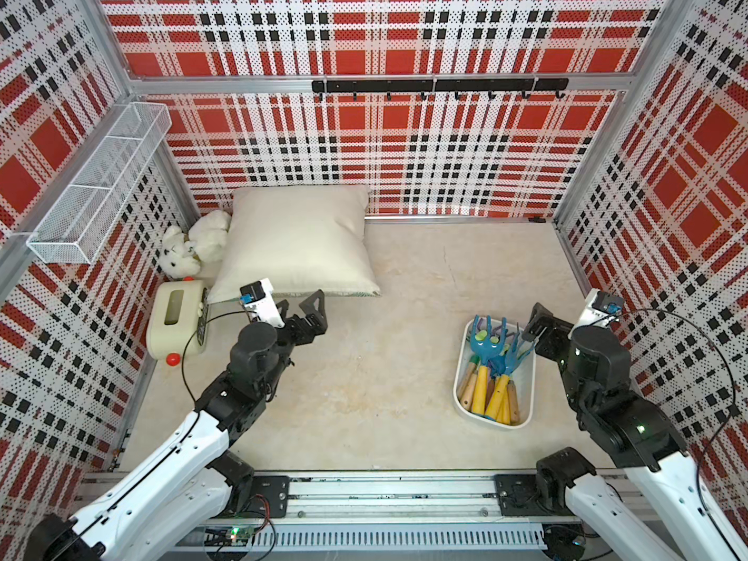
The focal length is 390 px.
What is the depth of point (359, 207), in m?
1.14
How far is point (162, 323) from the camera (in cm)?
88.8
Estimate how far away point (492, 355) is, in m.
0.84
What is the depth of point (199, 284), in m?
0.97
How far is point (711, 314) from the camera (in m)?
0.74
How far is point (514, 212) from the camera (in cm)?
126.5
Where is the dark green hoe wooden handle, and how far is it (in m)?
(515, 417), 0.828 m
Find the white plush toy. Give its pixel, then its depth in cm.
(183, 254), 105.0 cm
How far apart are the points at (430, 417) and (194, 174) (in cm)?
94.1
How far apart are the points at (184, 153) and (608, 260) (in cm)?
121.5
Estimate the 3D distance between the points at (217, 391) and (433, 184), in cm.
88.1
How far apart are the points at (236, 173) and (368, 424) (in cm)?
79.5
